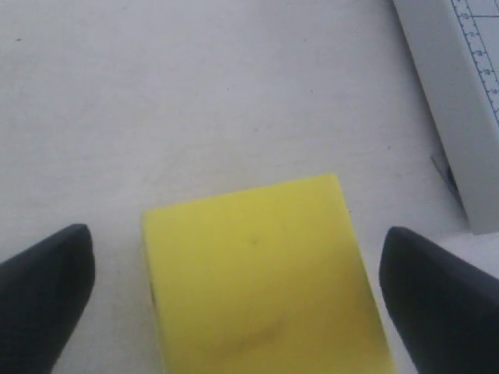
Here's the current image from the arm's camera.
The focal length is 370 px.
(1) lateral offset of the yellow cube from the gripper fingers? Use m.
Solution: 0.005 right
